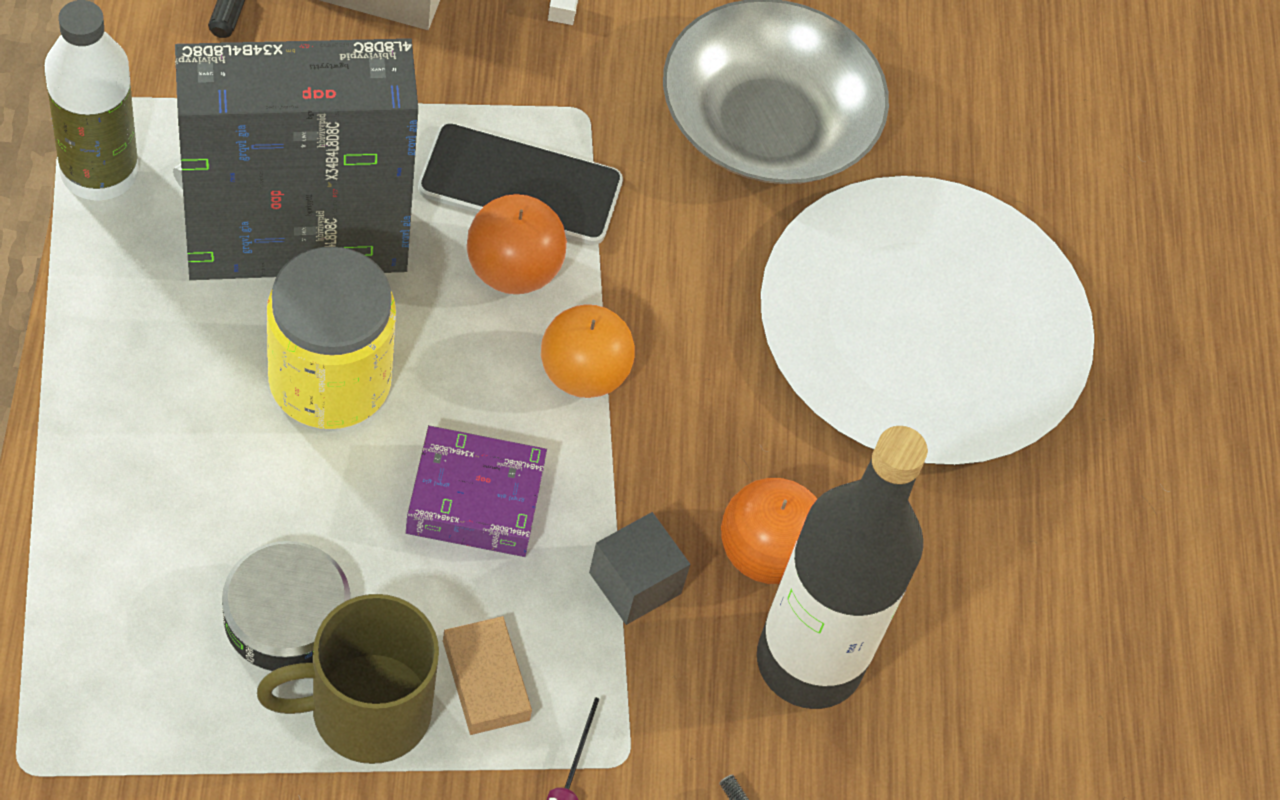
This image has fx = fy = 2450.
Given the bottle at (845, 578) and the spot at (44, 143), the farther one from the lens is the spot at (44, 143).
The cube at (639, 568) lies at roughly 5.5 feet from the camera.
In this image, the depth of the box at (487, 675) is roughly 5.4 feet.
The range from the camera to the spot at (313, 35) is 6.3 feet.
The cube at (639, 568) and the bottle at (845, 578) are 0.6 feet apart.
